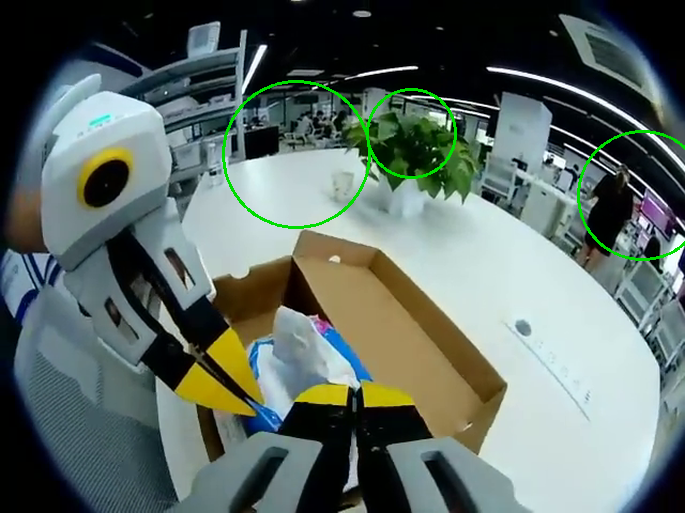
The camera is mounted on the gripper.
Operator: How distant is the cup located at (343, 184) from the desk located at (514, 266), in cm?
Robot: The desk located at (514, 266) and the cup located at (343, 184) sit about 55.0 cm from each other.
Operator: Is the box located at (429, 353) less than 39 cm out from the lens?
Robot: Yes.
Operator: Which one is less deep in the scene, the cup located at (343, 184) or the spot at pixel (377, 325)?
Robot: For the cup located at (343, 184) versus the spot at pixel (377, 325), closer to the camera is the spot at pixel (377, 325).
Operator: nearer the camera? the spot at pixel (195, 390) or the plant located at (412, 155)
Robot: Of the spot at pixel (195, 390) and the plant located at (412, 155), the shallower in depth is the spot at pixel (195, 390).
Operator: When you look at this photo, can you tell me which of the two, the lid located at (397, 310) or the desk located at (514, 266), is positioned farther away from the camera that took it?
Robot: Of the lid located at (397, 310) and the desk located at (514, 266), the one sitting further away is the desk.
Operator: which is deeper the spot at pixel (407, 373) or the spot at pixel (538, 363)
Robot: Comparing how far the spot at pixel (407, 373) and the spot at pixel (538, 363) are from the camera, the farther is the spot at pixel (538, 363).
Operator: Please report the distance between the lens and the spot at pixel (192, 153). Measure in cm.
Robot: As far as I can tell, the spot at pixel (192, 153) is 152.1 cm from the camera.
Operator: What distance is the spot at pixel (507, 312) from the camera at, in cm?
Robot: Looking through the camera, the spot at pixel (507, 312) is about 35.8 cm away.
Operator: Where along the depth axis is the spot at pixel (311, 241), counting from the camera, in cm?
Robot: Seen from the camera, the spot at pixel (311, 241) lies at a depth of 31.4 cm.
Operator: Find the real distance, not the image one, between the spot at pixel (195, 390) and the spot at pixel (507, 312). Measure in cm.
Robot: In the real scene, the spot at pixel (195, 390) and the spot at pixel (507, 312) are separated by 46.7 cm, point to point.
